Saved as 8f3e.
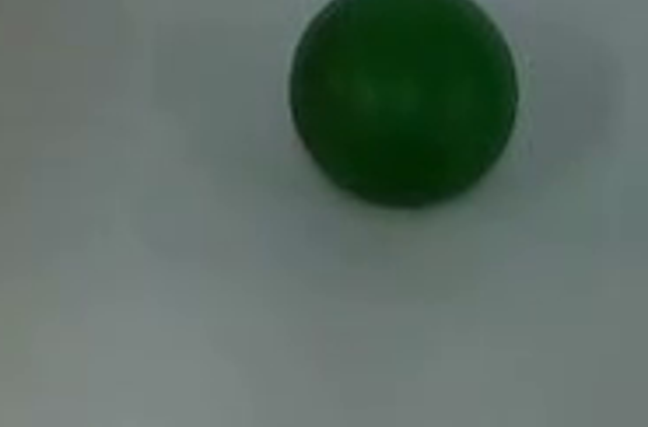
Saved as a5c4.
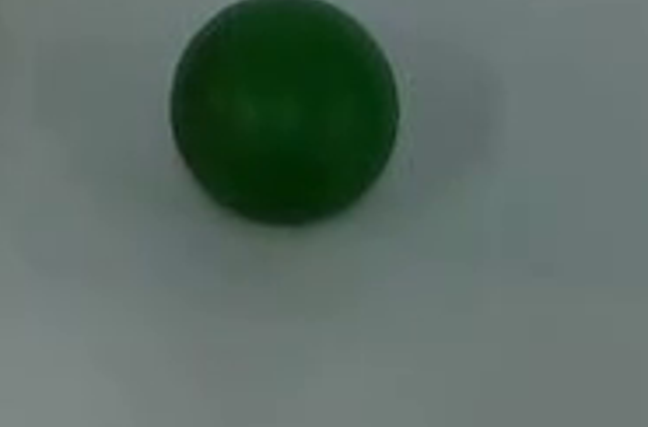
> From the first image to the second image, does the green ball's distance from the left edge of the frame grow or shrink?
shrink
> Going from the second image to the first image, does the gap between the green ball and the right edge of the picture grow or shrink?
shrink
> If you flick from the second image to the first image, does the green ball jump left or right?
right
